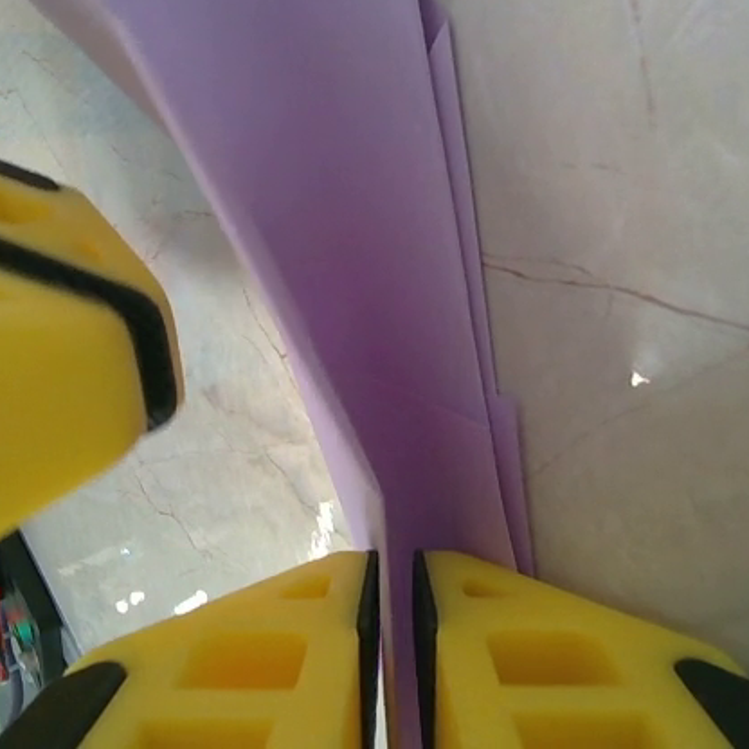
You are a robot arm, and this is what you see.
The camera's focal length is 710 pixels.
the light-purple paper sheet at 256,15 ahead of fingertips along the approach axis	2.3cm
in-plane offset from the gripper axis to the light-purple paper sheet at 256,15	1.7cm left, 6.8cm up
